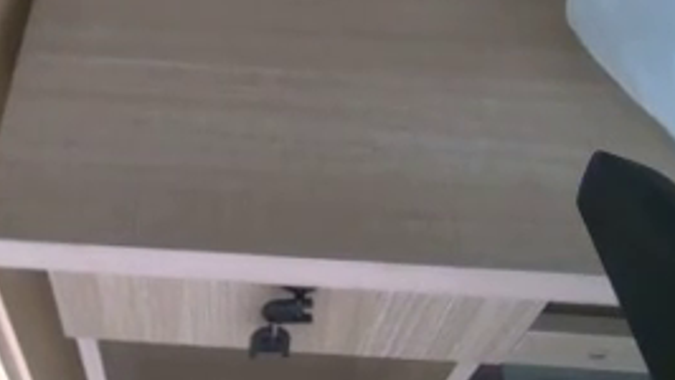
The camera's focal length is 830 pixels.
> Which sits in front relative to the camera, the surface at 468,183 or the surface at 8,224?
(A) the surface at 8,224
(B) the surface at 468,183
A
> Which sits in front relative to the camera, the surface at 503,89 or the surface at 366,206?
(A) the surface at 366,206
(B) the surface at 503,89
A
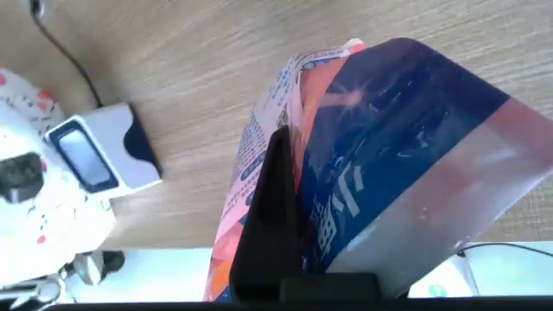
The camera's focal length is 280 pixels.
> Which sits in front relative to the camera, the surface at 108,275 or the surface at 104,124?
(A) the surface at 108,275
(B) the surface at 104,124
B
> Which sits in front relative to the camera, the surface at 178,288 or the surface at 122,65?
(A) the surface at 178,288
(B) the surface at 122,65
B
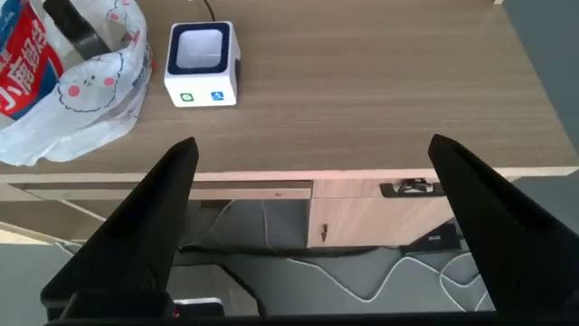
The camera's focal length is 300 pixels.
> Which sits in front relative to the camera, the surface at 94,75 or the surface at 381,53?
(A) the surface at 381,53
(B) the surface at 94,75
B
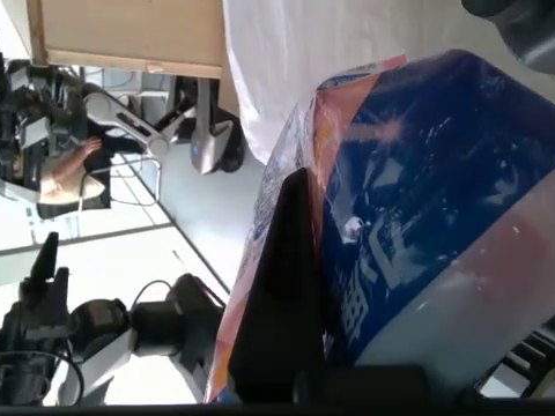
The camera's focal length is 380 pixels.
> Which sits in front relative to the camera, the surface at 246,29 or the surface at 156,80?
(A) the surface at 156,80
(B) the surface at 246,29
B
